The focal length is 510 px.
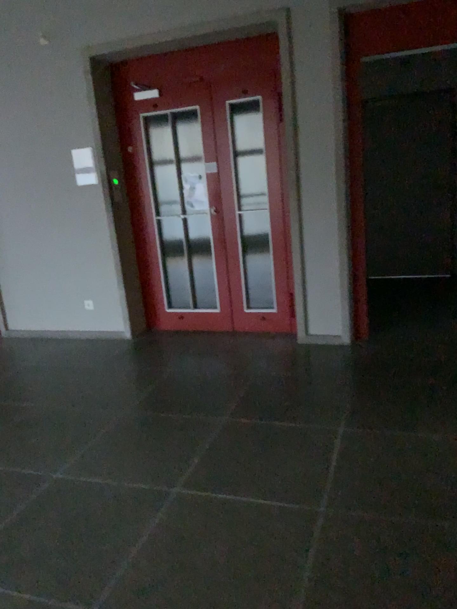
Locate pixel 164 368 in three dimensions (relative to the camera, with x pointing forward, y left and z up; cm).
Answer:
(387, 48, -54)

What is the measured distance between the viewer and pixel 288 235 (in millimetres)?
4164

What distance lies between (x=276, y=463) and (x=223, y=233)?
234 cm

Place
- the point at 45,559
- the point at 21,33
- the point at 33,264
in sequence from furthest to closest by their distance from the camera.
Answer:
the point at 33,264 > the point at 21,33 > the point at 45,559

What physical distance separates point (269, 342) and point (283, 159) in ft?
4.89

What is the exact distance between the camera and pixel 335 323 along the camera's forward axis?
158 inches

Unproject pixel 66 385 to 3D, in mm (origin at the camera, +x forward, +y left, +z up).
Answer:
(3721, 1179, -643)

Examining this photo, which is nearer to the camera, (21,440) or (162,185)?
(21,440)

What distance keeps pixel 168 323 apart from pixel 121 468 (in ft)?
7.36

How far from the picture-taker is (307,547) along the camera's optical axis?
191cm

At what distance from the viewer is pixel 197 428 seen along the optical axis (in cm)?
291

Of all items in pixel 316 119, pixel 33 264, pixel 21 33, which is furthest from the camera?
pixel 33 264

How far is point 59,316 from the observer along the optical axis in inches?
194

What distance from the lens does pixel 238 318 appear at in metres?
4.50

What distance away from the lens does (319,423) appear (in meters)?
2.83

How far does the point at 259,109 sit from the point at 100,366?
241 cm

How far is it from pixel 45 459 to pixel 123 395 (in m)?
0.81

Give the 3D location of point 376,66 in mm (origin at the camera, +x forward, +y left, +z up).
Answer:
(3781, -1108, 1724)

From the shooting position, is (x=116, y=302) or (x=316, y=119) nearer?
(x=316, y=119)

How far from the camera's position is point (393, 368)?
11.4 ft

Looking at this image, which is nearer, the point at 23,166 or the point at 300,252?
the point at 300,252

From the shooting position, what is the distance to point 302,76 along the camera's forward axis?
142 inches

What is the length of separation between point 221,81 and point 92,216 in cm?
160
